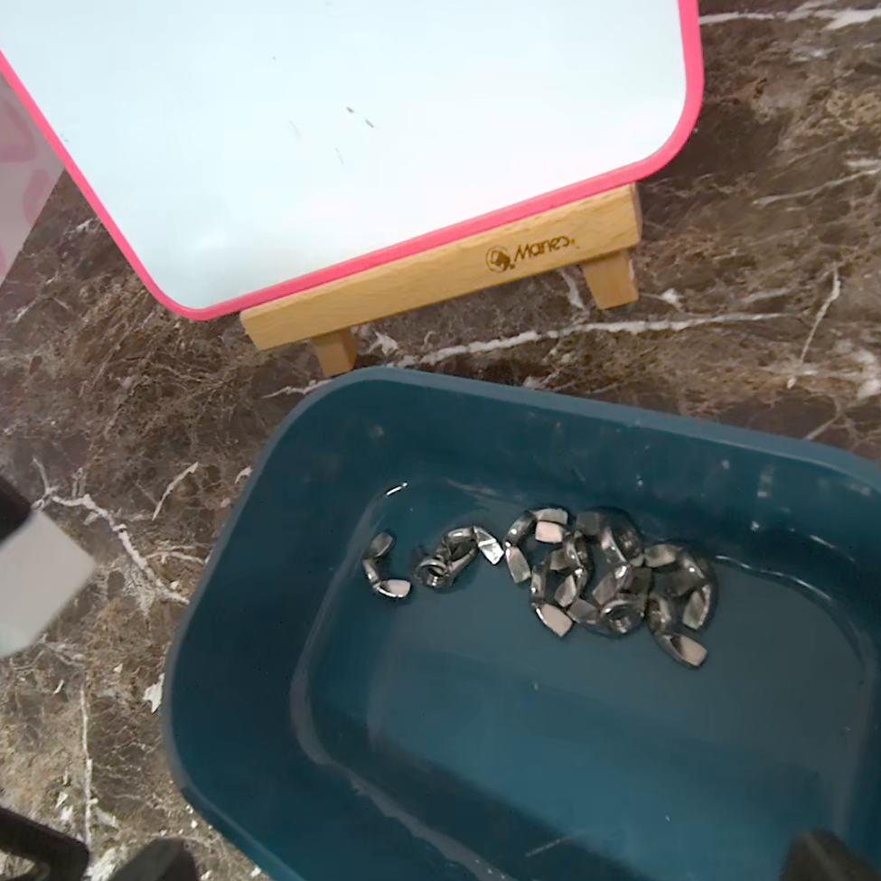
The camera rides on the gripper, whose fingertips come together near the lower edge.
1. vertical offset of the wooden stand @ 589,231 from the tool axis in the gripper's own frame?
Move 79 mm up.
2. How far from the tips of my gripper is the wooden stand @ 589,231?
216 mm from the fingertips.
